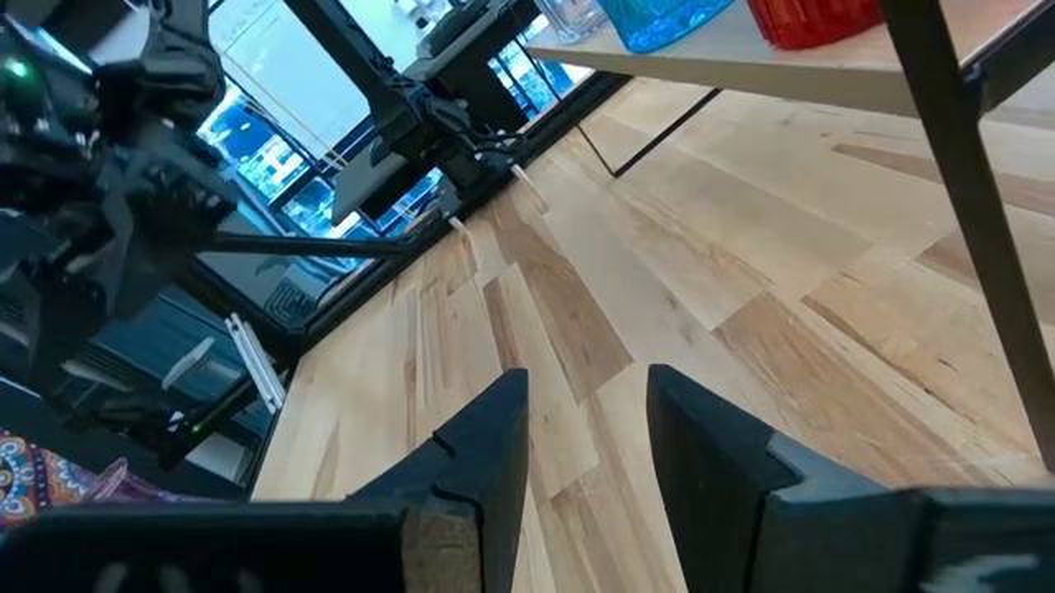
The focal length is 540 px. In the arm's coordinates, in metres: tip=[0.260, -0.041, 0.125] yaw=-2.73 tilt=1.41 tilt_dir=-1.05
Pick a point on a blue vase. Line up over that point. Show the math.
Blue vase: at (653, 23)
Spot straight below the gripper: below the picture
Offset right in the picture ~ 0.060 m
Offset up in the picture ~ 0.146 m
Picture right, in the arm's axes = (cos(yaw), sin(yaw)) = (cos(-2.73), sin(-2.73)) = (-0.916, -0.400)
Picture up, in the arm's axes = (-sin(yaw), cos(yaw)) = (0.400, -0.916)
Move = offset right * picture right + offset up * picture up = 0.060 * (-0.916, -0.400) + 0.146 * (0.400, -0.916) = (0.003, -0.158) m
Goal = tip + move = (0.260, -0.041) + (0.003, -0.158) = (0.263, -0.199) m
Length of the move = sqrt(0.003**2 + (-0.158)**2) = 0.158 m
Lined up already (within 0.02 m)? 0.158 >= 0.02, so no
